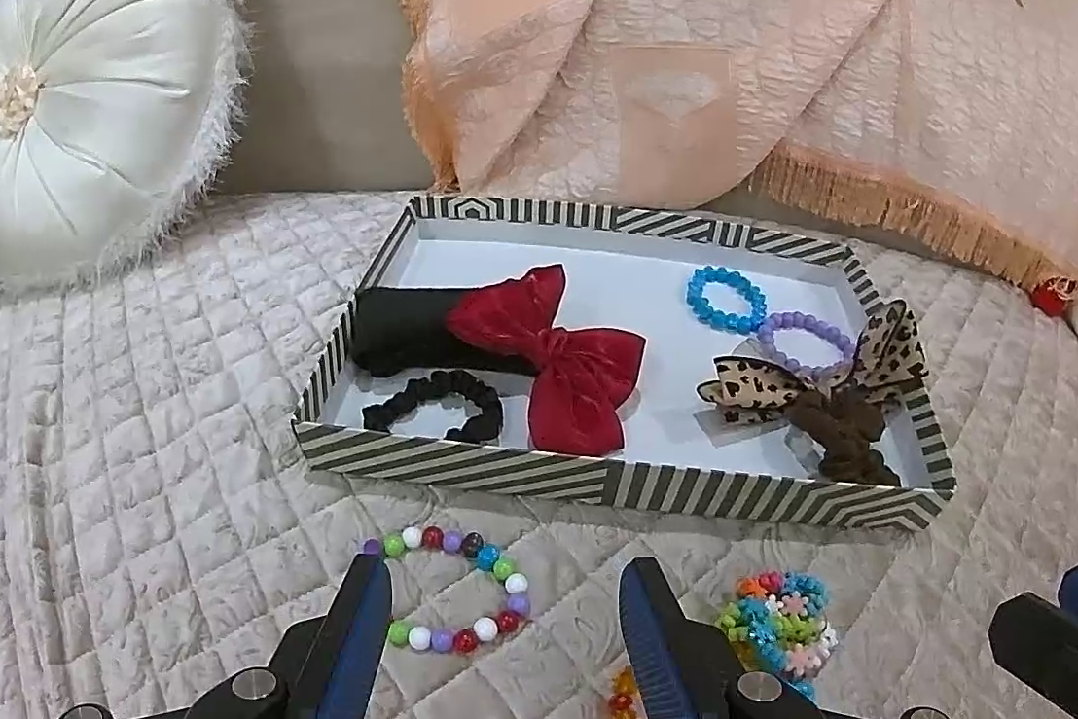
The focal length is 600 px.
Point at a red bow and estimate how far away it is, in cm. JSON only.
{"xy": [588, 372], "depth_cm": 30.3}
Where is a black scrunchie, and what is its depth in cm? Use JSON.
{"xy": [485, 424], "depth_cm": 29.7}
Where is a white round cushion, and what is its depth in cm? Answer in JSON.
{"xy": [96, 82], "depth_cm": 34.9}
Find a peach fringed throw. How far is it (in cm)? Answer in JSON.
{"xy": [847, 12], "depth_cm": 32.4}
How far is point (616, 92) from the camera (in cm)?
42.8
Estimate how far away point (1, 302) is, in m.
0.430
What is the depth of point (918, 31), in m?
0.322
